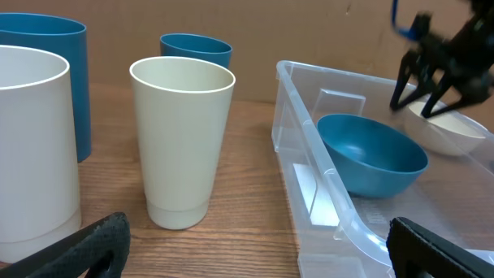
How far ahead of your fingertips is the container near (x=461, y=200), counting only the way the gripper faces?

about 21.5 centimeters

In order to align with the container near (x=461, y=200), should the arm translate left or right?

right

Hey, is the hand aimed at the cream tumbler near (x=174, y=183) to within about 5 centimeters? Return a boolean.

false

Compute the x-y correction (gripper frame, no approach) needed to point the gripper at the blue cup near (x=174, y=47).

left by 9.8 centimeters and up by 2.8 centimeters

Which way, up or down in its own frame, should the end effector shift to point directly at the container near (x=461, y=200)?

down

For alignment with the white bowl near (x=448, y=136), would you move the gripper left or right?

right

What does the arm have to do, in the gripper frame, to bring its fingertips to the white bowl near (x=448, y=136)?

right by 28.4 centimeters, down by 10.6 centimeters and forward by 28.3 centimeters

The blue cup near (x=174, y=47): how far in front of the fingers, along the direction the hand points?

about 24.0 centimeters

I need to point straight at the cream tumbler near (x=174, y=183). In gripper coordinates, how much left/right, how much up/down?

left by 8.0 centimeters and down by 7.8 centimeters

